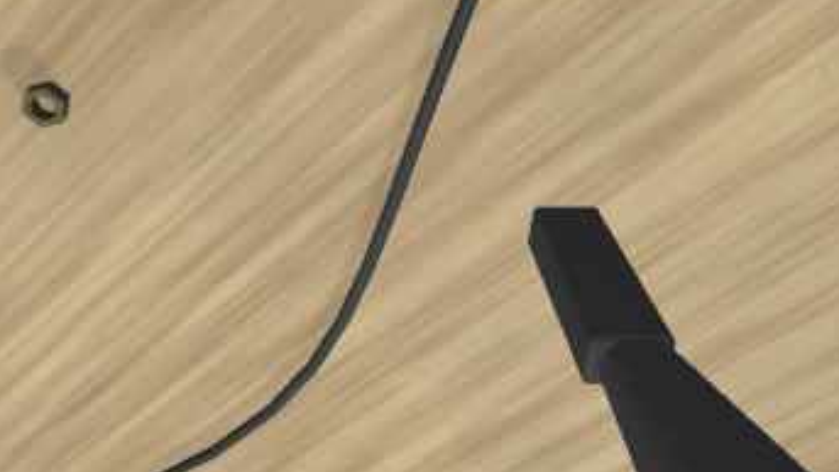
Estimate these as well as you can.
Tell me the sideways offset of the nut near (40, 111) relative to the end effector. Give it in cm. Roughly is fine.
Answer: left 6
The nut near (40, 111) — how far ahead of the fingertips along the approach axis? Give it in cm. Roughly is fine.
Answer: 7
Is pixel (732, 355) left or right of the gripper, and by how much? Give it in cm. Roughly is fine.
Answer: right 14
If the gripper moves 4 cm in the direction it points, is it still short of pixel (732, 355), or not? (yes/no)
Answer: yes
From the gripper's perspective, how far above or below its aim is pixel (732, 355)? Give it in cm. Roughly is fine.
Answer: down 10
